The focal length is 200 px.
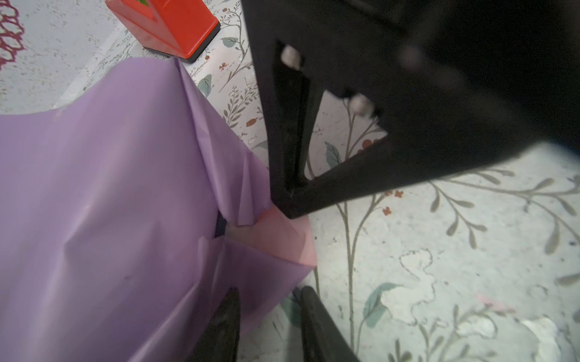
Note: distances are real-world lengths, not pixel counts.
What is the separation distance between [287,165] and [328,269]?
58 millimetres

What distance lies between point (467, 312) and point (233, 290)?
0.303 ft

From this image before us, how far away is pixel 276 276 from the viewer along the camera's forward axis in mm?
109

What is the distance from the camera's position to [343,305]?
9.6 centimetres

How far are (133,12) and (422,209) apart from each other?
0.338 metres

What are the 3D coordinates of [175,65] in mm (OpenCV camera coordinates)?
(-39, -43, 81)

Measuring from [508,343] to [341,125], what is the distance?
113 mm

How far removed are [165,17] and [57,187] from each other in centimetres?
21.7

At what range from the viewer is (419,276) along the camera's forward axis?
8.9cm

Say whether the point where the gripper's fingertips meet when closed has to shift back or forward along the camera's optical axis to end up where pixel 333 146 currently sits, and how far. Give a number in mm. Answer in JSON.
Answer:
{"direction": "forward", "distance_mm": 36}

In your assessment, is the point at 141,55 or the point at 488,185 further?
the point at 141,55

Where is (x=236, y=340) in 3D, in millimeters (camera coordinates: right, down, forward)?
(-12, 51, 68)

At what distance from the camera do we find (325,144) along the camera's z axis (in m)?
0.132

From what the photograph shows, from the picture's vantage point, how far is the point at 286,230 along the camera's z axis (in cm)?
11.9

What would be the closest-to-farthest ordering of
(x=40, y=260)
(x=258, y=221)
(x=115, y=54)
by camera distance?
1. (x=40, y=260)
2. (x=258, y=221)
3. (x=115, y=54)

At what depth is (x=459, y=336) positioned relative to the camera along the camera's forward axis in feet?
0.254

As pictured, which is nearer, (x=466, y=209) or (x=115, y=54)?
(x=466, y=209)

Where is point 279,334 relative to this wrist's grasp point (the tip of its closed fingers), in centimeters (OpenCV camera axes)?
(0.4, 2.2, 0.7)

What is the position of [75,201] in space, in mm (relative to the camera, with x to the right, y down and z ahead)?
(-64, 7, 66)

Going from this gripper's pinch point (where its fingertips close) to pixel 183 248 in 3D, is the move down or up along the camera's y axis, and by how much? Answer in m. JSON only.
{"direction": "up", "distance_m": 0.022}

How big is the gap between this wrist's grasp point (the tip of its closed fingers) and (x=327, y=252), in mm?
35

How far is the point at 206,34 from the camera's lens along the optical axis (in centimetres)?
24.3

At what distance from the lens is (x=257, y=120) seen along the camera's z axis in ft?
0.545

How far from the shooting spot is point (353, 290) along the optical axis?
96 millimetres

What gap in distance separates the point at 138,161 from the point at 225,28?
243 mm

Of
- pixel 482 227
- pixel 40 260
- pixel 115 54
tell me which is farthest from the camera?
pixel 115 54

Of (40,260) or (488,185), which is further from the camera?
(488,185)
